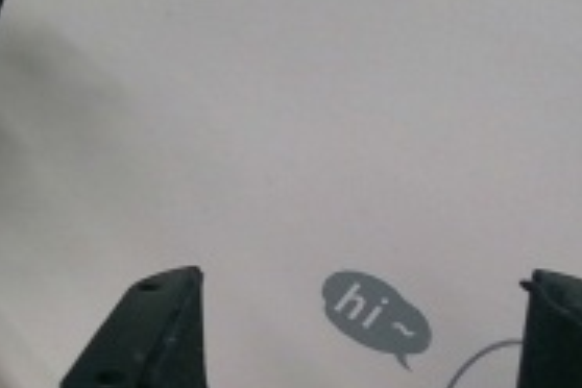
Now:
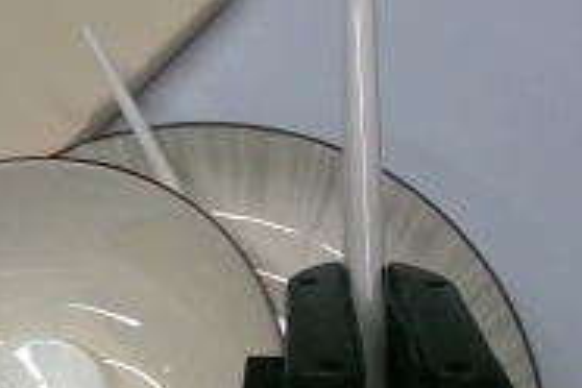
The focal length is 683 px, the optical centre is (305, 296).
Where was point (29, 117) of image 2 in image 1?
out of view
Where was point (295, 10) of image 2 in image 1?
out of view
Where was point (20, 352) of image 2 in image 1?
out of view
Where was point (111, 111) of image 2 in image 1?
out of view
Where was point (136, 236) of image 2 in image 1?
out of view
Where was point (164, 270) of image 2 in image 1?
out of view
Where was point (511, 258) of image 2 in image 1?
out of view
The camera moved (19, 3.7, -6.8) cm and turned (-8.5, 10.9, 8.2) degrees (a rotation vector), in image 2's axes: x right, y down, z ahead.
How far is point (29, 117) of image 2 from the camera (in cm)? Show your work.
Match in image 1: out of view, so can't triangulate
Depth ≈ 24.6 cm
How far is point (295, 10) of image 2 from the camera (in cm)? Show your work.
Match in image 1: out of view, so can't triangulate
Depth ≈ 27.0 cm
